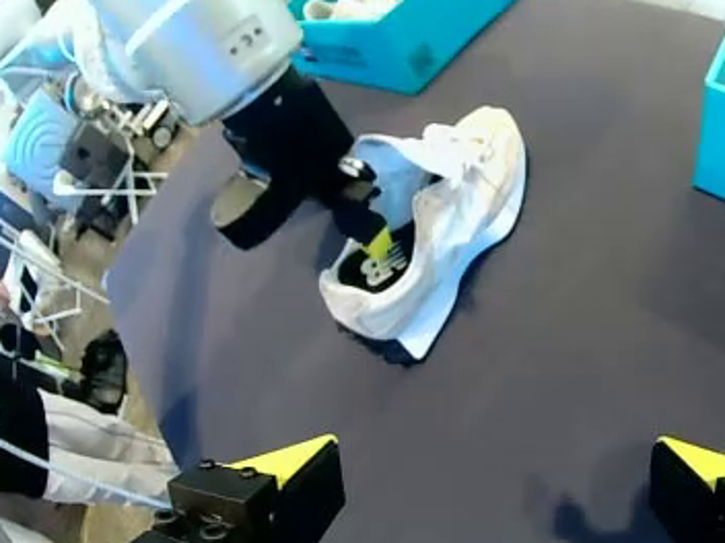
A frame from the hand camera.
Can you tell how far pixel [365, 62] is from the camera? No need to be exact. Tell me briefly. 615 millimetres.
Can you tell how far pixel [528, 317] is from the camera? No need to be exact. Tell me briefly. 377 millimetres.
Can you tell how far pixel [548, 428] is from the camera? No need to be exact. Tell me briefly. 325 millimetres.
Can you tell how far pixel [682, 173] is from the camera? No need to be exact. Tell me briefly. 344 millimetres.
Can you tell how far pixel [198, 515] is from the camera? No need to be exact. Tell me briefly. 68 millimetres.
Can you tell how far pixel [717, 15] is from the camera? No need to be exact. Tell me briefly. 1258 millimetres.
Guess how far pixel [686, 258] is from the lens. No need to be exact. Tell me briefly. 312 millimetres from the camera.
Next, the distance between pixel [365, 62] and pixel [682, 173]. No need to be exact. Tell me briefly. Straight line: 475 millimetres.
